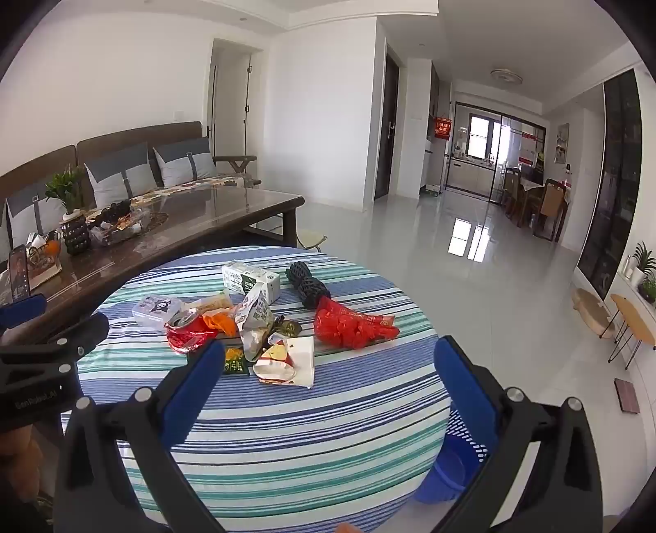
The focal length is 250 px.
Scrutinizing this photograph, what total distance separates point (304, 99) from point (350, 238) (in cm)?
173.8

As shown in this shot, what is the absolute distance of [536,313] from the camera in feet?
4.119

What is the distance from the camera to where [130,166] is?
1.381 meters

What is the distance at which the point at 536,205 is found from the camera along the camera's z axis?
270.6cm

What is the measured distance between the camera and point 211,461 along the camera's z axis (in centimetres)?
18.8

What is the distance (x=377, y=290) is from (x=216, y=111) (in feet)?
12.005

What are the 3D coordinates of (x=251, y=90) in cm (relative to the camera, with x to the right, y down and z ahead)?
(-98.9, -233.3, 250.9)

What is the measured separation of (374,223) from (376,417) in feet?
7.641

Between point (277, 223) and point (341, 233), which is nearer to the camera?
point (277, 223)

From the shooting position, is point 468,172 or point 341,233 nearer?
point 341,233

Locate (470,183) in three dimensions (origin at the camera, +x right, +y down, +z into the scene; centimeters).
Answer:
(316.9, -199.4, 474.8)

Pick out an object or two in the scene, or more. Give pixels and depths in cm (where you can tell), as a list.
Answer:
- white paper wrapper (289,360): 30.9 cm
- crushed red can (186,327): 29.5 cm
- red net bag (352,324)
- clear plastic box (158,310)
- blue perforated waste basket (455,455): 20.9 cm
- striped cloth (308,430): 24.1 cm

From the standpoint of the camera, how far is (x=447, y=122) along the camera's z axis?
141.53 inches

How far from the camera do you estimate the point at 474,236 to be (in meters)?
2.460

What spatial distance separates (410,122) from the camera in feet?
10.172

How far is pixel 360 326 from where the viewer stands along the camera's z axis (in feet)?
1.165

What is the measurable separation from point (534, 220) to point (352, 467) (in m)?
4.260

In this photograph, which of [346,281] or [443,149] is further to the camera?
[443,149]
